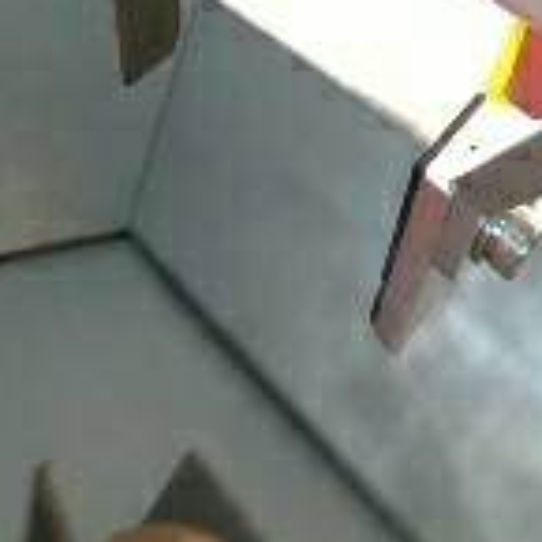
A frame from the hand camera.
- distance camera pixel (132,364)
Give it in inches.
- 16.1 in
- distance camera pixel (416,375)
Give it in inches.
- 16.5 in
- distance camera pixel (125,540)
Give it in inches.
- 8.0 in
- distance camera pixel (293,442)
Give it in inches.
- 16.4 in
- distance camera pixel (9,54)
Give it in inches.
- 17.4 in
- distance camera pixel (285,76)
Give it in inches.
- 21.5 in
